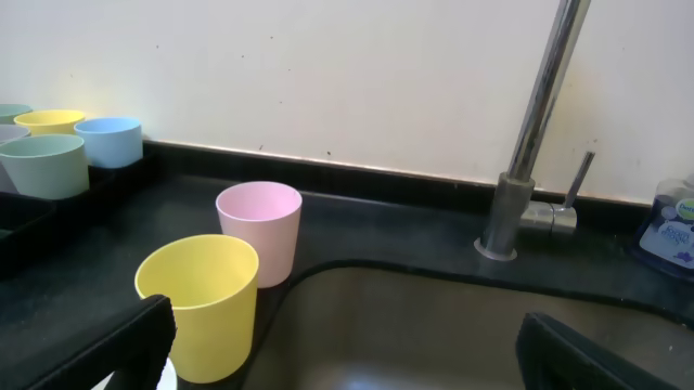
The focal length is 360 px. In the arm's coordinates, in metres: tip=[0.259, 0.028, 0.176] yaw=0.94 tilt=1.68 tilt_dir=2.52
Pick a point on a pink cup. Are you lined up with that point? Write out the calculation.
Pink cup: at (260, 230)
Spot straight below the gripper: below the image
Gap right in the image ≈ -0.076 m
Gap up in the image ≈ 0.158 m
Image right, in the arm's axes = (cos(yaw), sin(yaw)) = (cos(0.94), sin(0.94)) = (0.590, 0.808)
Image up, in the arm's axes = (-sin(yaw), cos(yaw)) = (-0.808, 0.590)
Move = gap right × image right + gap up × image up = -0.076 × (0.590, 0.808) + 0.158 × (-0.808, 0.590) = (-0.173, 0.032) m
New position = tip + move = (0.259, 0.028) + (-0.173, 0.032) = (0.086, 0.060) m
Length of the move = √((-0.173)² + 0.032²) = 0.176 m
Lined up (within 0.02 m)? 0.176 ≥ 0.02, so no
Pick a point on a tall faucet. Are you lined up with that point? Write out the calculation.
Tall faucet: at (531, 141)
Spot straight below the gripper: below the image
Gap right in the image ≈ 0.159 m
Gap up in the image ≈ 0.259 m
Image right, in the arm's axes = (cos(yaw), sin(yaw)) = (cos(0.94), sin(0.94)) = (0.590, 0.808)
Image up, in the arm's axes = (-sin(yaw), cos(yaw)) = (-0.808, 0.590)
Move = gap right × image right + gap up × image up = 0.159 × (0.590, 0.808) + 0.259 × (-0.808, 0.590) = (-0.115, 0.281) m
New position = tip + move = (0.259, 0.028) + (-0.115, 0.281) = (0.144, 0.309) m
Length of the move = √((-0.115)² + 0.281²) = 0.304 m
Lined up (within 0.02 m)? 0.304 ≥ 0.02, so no
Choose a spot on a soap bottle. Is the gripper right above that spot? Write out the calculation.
Soap bottle: at (672, 233)
Spot straight below the gripper: below the image
Gap right in the image ≈ 0.322 m
Gap up in the image ≈ 0.249 m
Image right, in the arm's axes = (cos(yaw), sin(yaw)) = (cos(0.94), sin(0.94)) = (0.590, 0.808)
Image up, in the arm's axes = (-sin(yaw), cos(yaw)) = (-0.808, 0.590)
Move = gap right × image right + gap up × image up = 0.322 × (0.590, 0.808) + 0.249 × (-0.808, 0.590) = (-0.011, 0.407) m
New position = tip + move = (0.259, 0.028) + (-0.011, 0.407) = (0.248, 0.435) m
Length of the move = √((-0.011)² + 0.407²) = 0.407 m
Lined up (within 0.02 m)? 0.407 ≥ 0.02, so no
